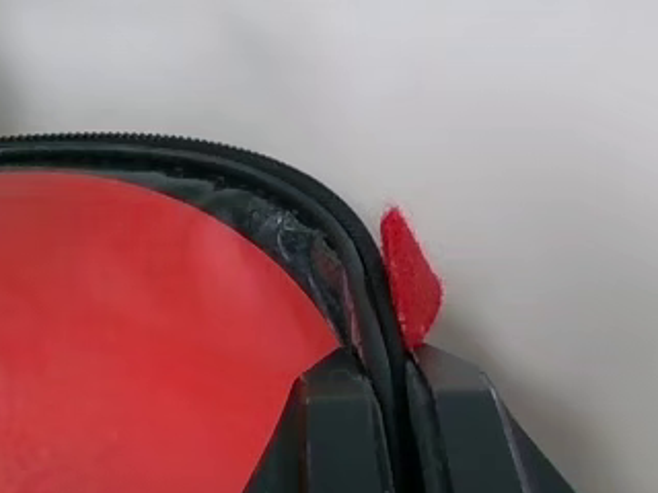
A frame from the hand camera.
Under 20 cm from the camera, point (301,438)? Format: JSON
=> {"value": true}
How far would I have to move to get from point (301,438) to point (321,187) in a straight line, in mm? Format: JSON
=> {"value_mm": 55}
